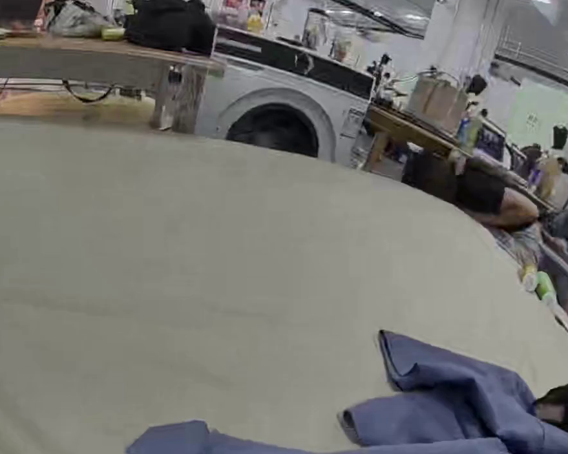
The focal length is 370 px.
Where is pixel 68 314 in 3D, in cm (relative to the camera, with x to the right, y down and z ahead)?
(-15.9, 6.3, 23.5)

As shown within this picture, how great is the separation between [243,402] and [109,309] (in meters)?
0.128

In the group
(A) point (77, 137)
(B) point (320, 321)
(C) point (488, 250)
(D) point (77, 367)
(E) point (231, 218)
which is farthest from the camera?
(C) point (488, 250)

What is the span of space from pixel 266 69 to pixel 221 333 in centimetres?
103.7

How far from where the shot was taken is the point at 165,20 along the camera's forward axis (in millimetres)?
927

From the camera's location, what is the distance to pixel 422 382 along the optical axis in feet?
1.016

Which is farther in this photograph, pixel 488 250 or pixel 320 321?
pixel 488 250

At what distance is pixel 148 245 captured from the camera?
35.6 cm

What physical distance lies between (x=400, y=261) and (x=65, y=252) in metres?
0.475

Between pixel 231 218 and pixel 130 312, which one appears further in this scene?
pixel 231 218

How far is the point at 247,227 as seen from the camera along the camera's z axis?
0.475 meters

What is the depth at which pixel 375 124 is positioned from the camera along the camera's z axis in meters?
1.386

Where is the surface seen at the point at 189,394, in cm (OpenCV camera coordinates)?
(-5.9, 11.1, 22.2)

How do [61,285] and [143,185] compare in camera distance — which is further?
[143,185]

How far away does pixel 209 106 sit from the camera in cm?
114.6

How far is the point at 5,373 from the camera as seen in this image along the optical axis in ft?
0.555

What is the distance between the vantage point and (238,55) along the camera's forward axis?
1093 millimetres

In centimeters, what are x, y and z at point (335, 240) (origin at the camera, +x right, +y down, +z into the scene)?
(7.6, 1.8, 54.3)

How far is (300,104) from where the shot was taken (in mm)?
1244

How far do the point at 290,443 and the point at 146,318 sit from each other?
146 millimetres

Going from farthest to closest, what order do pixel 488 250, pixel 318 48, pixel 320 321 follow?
pixel 318 48
pixel 488 250
pixel 320 321

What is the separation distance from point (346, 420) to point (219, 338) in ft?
0.395

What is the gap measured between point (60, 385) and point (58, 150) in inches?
18.04
